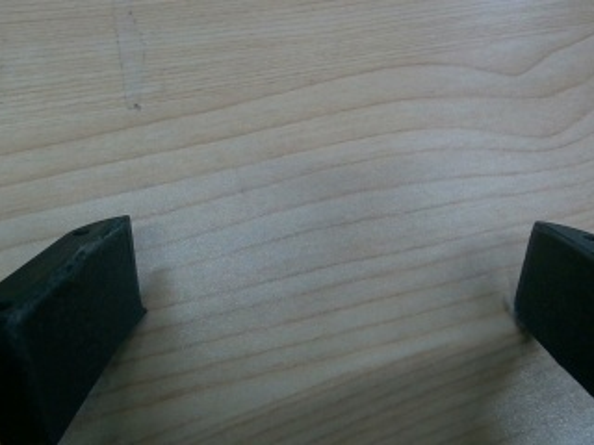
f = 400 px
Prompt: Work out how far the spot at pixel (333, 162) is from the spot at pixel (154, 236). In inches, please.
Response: ~2.1 inches.

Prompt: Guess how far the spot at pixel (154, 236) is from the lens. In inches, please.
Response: ~4.2 inches.

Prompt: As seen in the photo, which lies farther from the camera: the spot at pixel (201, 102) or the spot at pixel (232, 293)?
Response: The spot at pixel (201, 102).

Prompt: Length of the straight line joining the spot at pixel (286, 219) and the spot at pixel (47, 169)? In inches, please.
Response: ~2.8 inches.

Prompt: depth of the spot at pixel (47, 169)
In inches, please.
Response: ~4.5 inches.

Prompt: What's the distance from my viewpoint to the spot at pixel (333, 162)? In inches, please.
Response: ~4.6 inches.

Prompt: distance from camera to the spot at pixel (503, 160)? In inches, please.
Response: ~4.7 inches.

